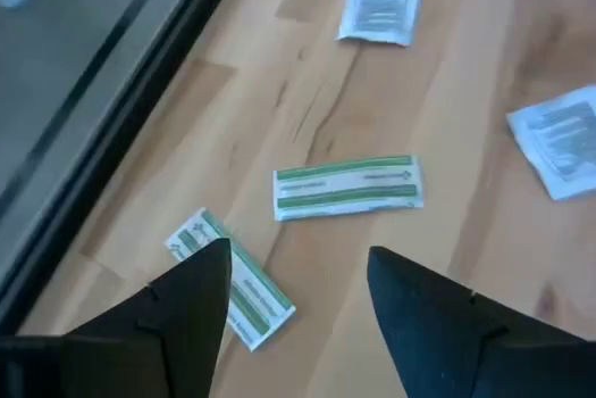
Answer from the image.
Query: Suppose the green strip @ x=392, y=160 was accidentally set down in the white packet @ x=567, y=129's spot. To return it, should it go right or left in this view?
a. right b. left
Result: b. left
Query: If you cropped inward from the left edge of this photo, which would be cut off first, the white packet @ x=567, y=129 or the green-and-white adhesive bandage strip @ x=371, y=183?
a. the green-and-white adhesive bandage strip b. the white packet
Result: a. the green-and-white adhesive bandage strip
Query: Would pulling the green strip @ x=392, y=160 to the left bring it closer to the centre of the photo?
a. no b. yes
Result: b. yes
